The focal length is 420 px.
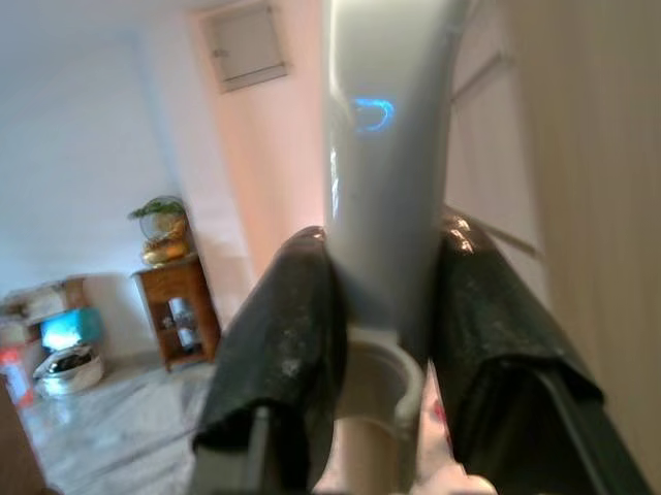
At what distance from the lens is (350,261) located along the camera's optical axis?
0.227 feet

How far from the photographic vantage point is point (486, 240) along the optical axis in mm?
72

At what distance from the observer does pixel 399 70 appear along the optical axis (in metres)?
0.061

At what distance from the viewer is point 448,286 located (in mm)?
68

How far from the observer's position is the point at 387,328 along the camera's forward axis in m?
0.070

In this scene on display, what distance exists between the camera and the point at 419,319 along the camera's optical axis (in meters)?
0.070

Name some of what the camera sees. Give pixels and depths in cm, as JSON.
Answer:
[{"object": "pale handle", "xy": [387, 186], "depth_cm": 6.4}]

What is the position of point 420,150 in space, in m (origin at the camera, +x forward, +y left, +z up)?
(0.063, -0.013, 0.014)

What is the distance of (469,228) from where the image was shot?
0.241ft

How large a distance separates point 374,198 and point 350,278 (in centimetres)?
1.4

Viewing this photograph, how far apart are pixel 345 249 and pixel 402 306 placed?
1.3cm

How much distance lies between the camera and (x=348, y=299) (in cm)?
7.0

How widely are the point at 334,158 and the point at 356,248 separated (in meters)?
0.015

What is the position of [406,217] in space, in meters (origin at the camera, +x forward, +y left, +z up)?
(0.066, -0.011, 0.004)

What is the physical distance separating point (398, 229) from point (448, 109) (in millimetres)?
20
